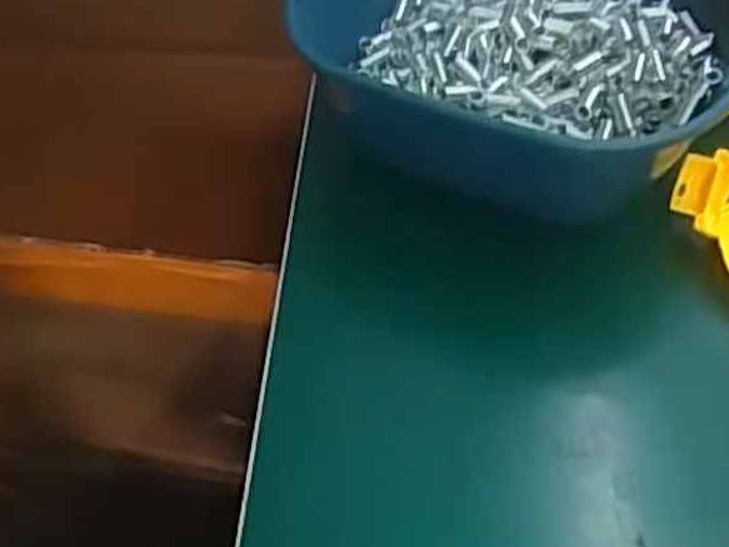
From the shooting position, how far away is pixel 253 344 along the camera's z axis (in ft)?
1.445

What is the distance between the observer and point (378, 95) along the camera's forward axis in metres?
0.323

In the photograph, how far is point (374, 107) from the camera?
33.0 cm

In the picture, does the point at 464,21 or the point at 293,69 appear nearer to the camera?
the point at 464,21

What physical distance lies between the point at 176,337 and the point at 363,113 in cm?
17.4

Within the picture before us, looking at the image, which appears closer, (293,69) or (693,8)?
(693,8)

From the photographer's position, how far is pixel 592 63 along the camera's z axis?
1.220 feet

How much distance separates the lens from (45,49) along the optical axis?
802 millimetres

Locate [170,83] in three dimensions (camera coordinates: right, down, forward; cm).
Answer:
(-19.0, -18.5, 84.3)

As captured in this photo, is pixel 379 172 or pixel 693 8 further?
pixel 693 8

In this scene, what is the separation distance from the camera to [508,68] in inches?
15.12

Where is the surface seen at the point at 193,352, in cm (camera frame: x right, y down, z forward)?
(-9.0, 4.0, 45.4)

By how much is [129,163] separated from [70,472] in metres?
0.590

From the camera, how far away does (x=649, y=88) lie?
0.364m

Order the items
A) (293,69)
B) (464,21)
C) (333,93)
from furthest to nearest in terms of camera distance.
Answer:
(293,69) → (464,21) → (333,93)

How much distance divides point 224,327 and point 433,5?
0.595ft

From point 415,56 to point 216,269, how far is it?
0.132 meters

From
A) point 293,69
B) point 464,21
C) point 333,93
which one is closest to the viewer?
point 333,93

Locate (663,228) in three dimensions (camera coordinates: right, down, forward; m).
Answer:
(0.118, -0.019, 0.366)

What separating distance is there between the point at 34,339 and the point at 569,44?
12.25 inches

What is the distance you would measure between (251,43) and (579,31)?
0.422m

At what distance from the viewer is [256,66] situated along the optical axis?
0.777m

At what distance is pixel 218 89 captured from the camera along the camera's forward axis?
0.847 meters
